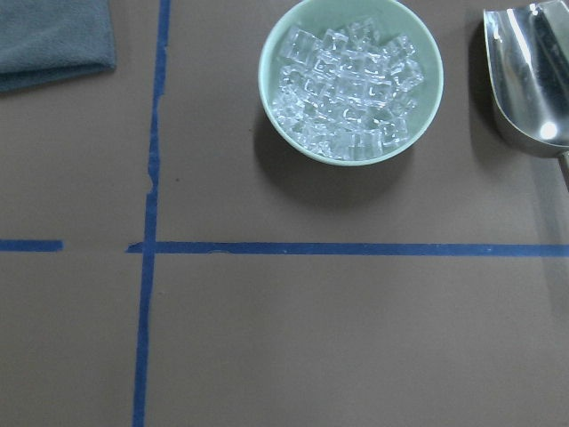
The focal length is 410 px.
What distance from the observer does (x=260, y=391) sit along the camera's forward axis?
0.33 metres

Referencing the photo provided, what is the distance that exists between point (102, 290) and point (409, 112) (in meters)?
0.29

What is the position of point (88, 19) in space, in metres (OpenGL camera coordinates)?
(-0.169, 0.166, -0.352)

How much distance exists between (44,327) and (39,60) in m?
0.22

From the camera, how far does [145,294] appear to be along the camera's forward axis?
1.113ft

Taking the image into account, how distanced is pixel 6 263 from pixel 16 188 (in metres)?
0.06

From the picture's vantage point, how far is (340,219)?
346 millimetres

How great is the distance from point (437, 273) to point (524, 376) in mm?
107

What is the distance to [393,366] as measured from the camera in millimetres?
333

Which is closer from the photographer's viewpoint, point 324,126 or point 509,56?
point 324,126

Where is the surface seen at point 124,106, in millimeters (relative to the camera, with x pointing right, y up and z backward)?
(-140, 92, -357)

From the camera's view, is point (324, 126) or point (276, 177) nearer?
point (324, 126)

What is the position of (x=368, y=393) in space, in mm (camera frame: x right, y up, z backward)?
(67, -146, -331)

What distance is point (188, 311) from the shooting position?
33.8 centimetres

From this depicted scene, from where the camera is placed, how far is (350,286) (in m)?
0.34

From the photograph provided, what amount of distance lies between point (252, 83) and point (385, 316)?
22.8 centimetres

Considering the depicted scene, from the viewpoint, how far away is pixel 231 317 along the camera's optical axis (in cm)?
33.7

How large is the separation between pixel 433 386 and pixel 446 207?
14.6 cm

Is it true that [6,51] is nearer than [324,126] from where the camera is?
No

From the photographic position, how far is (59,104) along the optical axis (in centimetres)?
35.7

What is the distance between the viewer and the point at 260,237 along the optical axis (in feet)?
1.13
